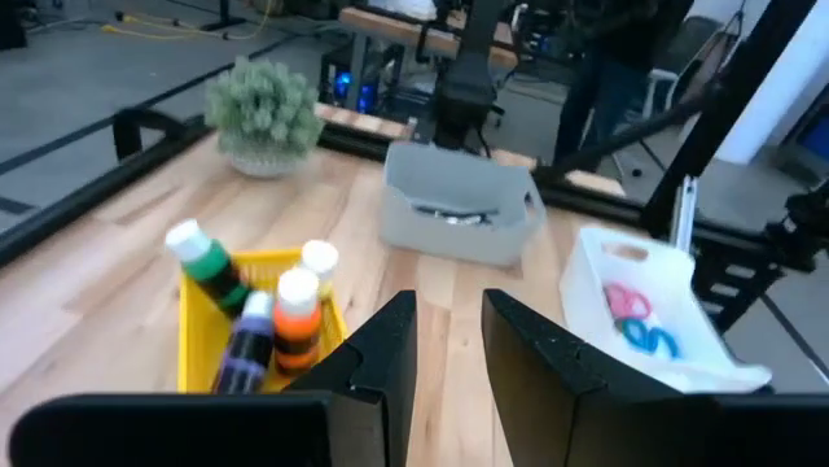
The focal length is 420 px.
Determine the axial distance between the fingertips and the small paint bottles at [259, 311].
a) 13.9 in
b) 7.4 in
b) 7.4 in
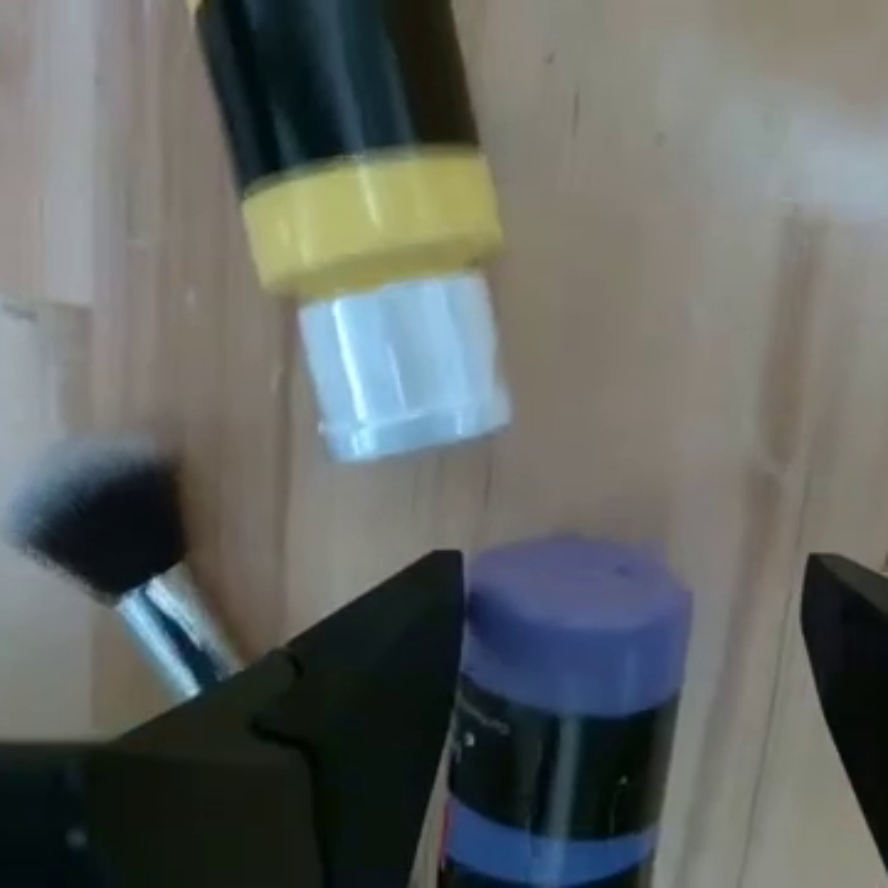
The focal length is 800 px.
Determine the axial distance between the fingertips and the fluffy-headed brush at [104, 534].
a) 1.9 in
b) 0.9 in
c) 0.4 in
b) 0.9 in
